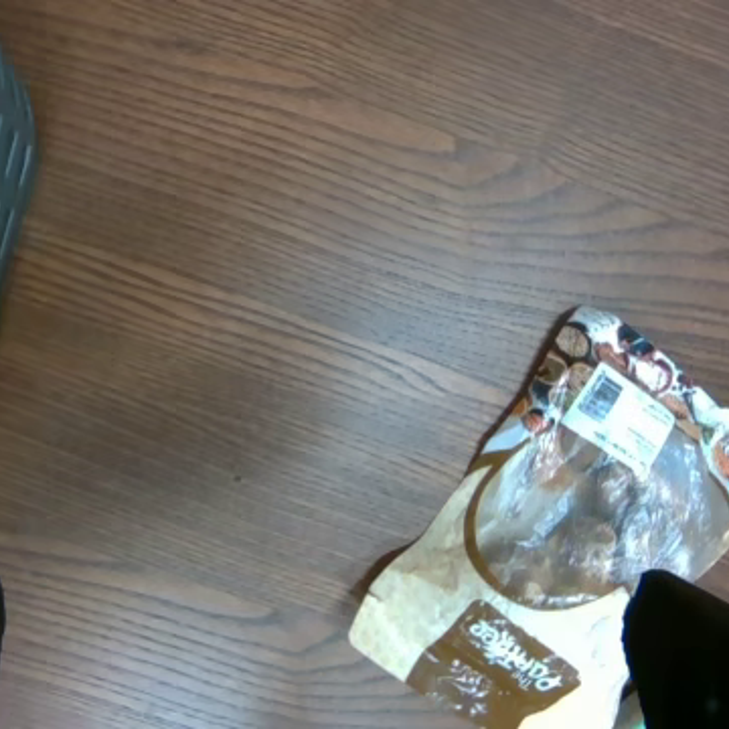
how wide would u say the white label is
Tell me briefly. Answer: To fit around the white label, the fingers should spread 4.8 centimeters.
